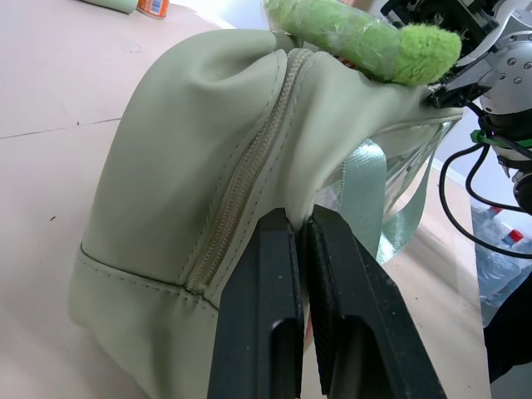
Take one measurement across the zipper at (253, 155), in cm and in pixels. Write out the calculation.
Actual size ≈ 9.0 cm
Edges: (194, 292), (300, 49)
Size in the image = √((300 - 194)² + (292 - 49)²) = 265 px
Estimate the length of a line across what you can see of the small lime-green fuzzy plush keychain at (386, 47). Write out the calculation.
Actual size ≈ 7.1 cm
Edges: (269, 17), (452, 65)
Size in the image = √((452 - 269)² + (65 - 17)²) = 189 px
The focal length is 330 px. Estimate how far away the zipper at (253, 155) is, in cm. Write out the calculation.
Distance from the camera = focal length × actual size / size in the image = 330 × 9.0 / 265 = 11.2 cm
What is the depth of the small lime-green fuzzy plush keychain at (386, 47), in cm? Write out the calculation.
Distance from the camera = focal length × actual size / size in the image = 330 × 7.1 / 189 = 12.4 cm
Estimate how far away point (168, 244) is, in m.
0.11
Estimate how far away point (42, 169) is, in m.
0.21
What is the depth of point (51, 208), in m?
0.20
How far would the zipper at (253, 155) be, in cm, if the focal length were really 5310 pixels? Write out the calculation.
Distance from the camera = focal length × actual size / size in the image = 5310 × 9.0 / 265 = 180.3 cm
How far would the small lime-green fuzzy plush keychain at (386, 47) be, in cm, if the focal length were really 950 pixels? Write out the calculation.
Distance from the camera = focal length × actual size / size in the image = 950 × 7.1 / 189 = 35.7 cm
